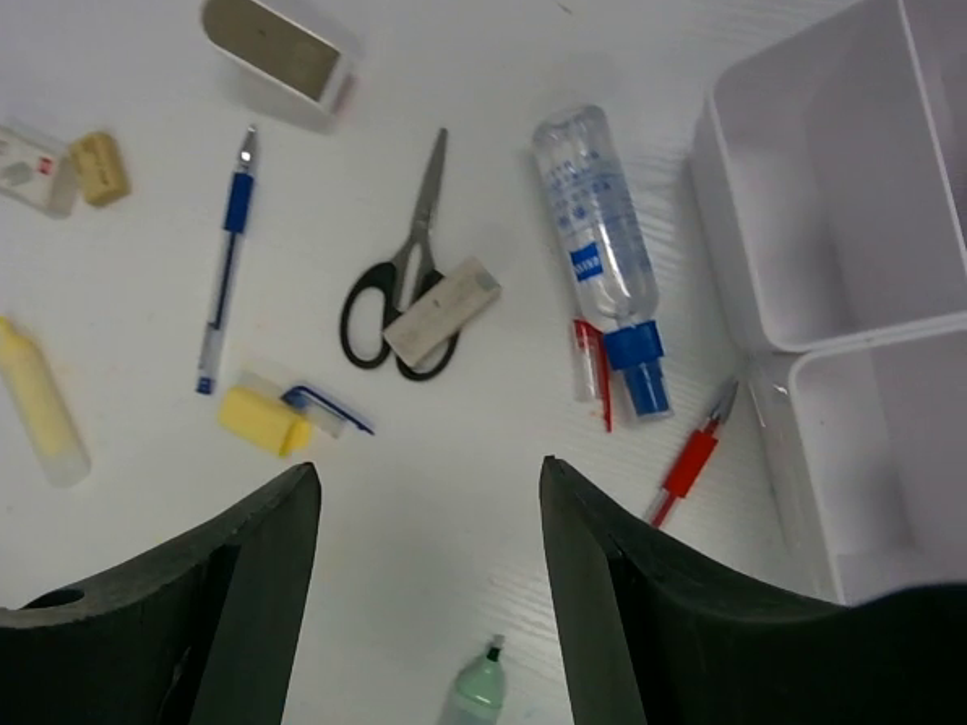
To center on the tray at (838, 347), the arm must translate right.
The depth of the red pen at (687, 463) is 11 inches.
Along where the gripper points, the separation between its tips and the tray at (838, 347) is 2 inches.
To line the gripper up with the red pen at (687, 463), it needs to move 4 inches right.
